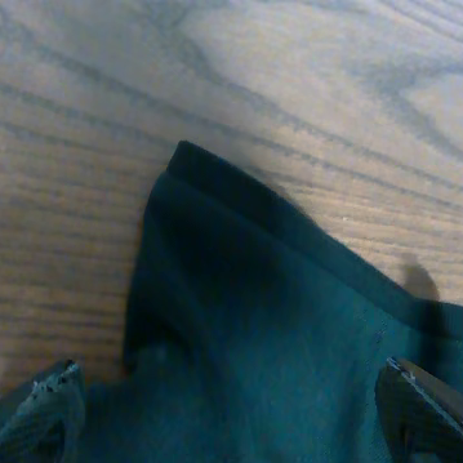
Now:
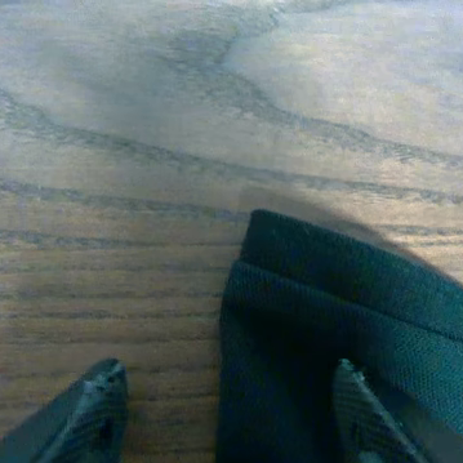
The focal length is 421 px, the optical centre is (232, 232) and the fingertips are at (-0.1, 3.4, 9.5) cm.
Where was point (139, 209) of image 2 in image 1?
[97, 124]
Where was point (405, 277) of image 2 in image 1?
[281, 210]
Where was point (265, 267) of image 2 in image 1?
[183, 181]
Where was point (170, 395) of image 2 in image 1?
[101, 256]
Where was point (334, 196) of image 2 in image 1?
[241, 144]
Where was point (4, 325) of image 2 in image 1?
out of view
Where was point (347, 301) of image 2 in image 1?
[234, 215]
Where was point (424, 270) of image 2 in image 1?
[294, 208]
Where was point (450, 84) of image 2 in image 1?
[343, 82]
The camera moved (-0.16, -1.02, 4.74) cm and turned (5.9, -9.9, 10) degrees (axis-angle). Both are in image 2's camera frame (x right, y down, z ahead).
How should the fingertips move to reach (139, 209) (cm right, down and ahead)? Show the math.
In image 1: (97, 124)
Lens distortion: small
Without the rotation = (97, 124) rotated by (-5.9, 9.9, -10) degrees = (163, 190)
Shift in x = 163 - 139 = 24 px
Pixels from centre = 163 - 232 = -69 px
Depth = (focal length * move right - pixels from centre * move ahead) / shift = (421 * (-0.16) - (-69) * 4.74) / 24 = (-67.36 - (-327.06)) / 24 = 259.7 / 24 = 10.8 cm
Right of the camera = (x - centre x) * depth / focal length = (139 - 232) * 10.8 / 421 = -2.4 cm
Down from the camera = (y - centre y) * depth / focal length = (209 - 232) * 10.8 / 421 = -0.6 cm
From the fingertips = (right, down, depth) - fingertips = (-2.4, -0.6, 10.8) - (-0.1, 3.4, 9.5) = (-2.3, -4.0, 1.3) cm
Is that point where the fingertips would close? no
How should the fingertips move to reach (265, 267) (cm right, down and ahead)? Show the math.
In image 1: (183, 181)
Lens distortion: small
Without the rotation = (183, 181) rotated by (-5.9, 9.9, -10) degrees = (252, 228)
Shift in y = 228 - 267 = -39 px
Pixels from centre = 228 - 232 = -4 px
Depth = (focal length * move down - pixels from centre * move ahead) / shift = (421 * (-1.02) - (-4) * 4.74) / (-39) = (-429.42 - (-18.96)) / (-39) = -410.46 / (-39) = 10.5 cm
Right of the camera = (x - centre x) * depth / focal length = (265 - 232) * 10.5 / 421 = 0.8 cm
Down from the camera = (y - centre y) * depth / focal length = (267 - 232) * 10.5 / 421 = 0.9 cm
From the fingertips = (right, down, depth) - fingertips = (0.8, 0.9, 10.5) - (-0.1, 3.4, 9.5) = (0.9, -2.5, 1.0) cm
Is that point where the fingertips would close? no
